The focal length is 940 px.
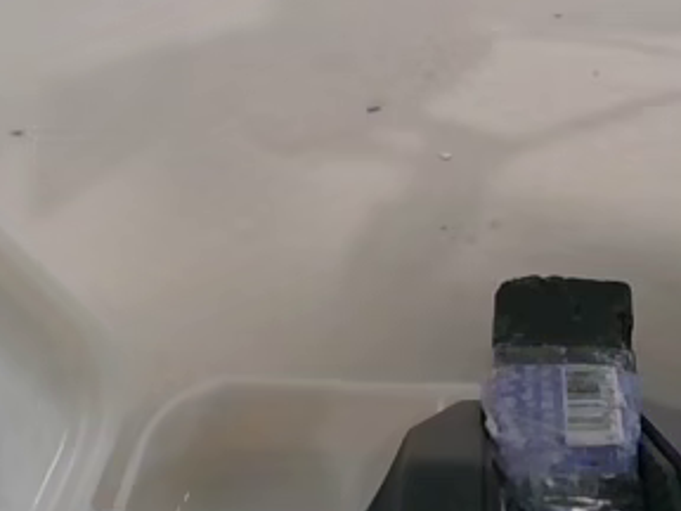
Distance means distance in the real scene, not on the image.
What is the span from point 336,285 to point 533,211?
0.188ft

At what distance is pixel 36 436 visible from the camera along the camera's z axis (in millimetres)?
148

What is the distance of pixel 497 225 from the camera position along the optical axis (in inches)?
9.18

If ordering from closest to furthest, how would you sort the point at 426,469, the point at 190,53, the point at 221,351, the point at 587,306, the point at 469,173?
the point at 426,469, the point at 587,306, the point at 221,351, the point at 469,173, the point at 190,53

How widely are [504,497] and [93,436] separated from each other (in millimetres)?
93

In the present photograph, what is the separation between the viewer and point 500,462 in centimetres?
8.2

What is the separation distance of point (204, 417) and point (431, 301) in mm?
69

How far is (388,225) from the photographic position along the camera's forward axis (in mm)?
235

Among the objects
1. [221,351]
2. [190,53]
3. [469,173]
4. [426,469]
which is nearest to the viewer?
[426,469]

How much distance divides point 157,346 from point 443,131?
0.381 ft

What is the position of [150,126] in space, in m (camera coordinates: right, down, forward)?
(-0.052, -0.035, 0.281)

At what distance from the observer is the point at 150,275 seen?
0.22 metres

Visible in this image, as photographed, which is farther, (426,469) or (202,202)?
(202,202)

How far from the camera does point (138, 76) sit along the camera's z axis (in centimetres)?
30.7

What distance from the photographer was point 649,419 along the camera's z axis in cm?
8.5

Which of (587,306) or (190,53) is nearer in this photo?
(587,306)

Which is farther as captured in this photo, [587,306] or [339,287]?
[339,287]

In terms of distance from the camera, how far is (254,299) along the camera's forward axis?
213mm

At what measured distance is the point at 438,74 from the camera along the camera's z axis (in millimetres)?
306

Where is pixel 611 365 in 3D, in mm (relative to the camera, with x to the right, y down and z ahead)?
(27, 11, 92)

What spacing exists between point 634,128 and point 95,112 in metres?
0.16

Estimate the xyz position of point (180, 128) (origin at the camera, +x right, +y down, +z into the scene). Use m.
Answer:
(-0.044, -0.035, 0.279)

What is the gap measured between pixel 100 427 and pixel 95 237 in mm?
85
